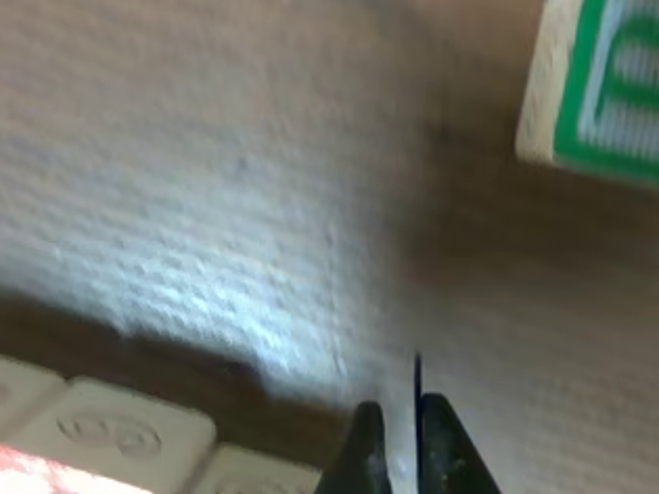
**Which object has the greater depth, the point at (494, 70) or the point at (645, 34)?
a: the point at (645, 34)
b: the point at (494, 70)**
b

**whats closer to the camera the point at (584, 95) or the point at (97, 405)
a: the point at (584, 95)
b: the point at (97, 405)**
a

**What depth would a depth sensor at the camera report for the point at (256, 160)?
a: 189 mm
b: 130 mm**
b

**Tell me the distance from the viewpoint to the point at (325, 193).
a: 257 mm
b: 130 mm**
b

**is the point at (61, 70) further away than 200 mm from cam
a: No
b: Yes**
a

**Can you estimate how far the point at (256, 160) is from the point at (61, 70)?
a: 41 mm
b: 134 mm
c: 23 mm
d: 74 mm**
a

